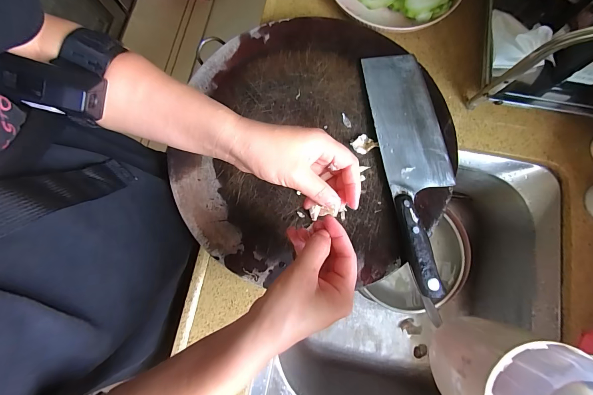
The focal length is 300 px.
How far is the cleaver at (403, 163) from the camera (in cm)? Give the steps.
Edges: (383, 57), (443, 297)
Real size ~ 30.0 cm
Size in the image = sqrt((443 - 383)**2 + (297 - 57)**2) = 247 px
Distance from the camera = focal length * real size / size in the image = 300 * 30.0 / 247 = 36.4 cm
